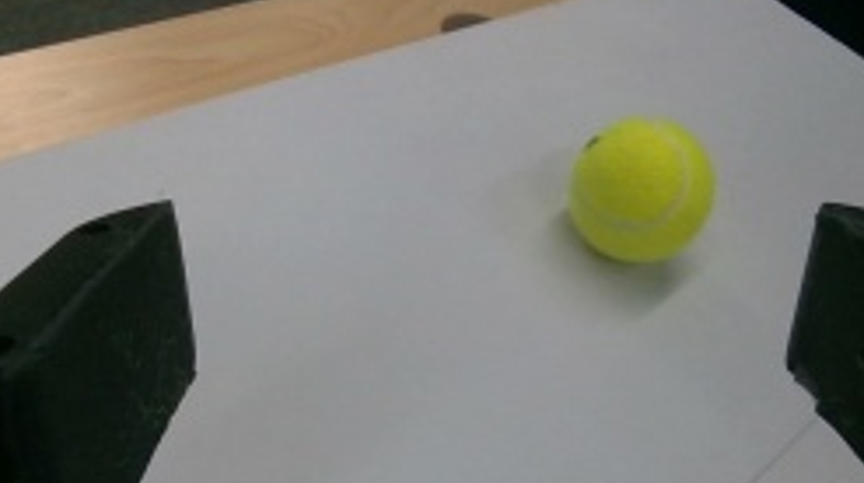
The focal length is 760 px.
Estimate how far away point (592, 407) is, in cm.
31.2
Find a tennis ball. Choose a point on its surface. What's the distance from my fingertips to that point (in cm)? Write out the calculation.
Where the fingertips would meet: pixel (477, 278), depth ≈ 10.8 cm
Tennis ball: pixel (641, 190), depth ≈ 32.5 cm
Ahead = object depth - fingertip depth = 32.5 - 10.8 = 21.7 cm
Right of the fingertips ≈ 8.0 cm
Down from the fingertips ≈ -4.7 cm
Straight-line distance = sqrt(ahead^2 + right^2 + down^2) = sqrt(21.7^2 + 8.0^2 + (-4.7)^2) = 23.6 cm
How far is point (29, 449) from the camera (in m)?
0.068
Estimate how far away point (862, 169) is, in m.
0.473
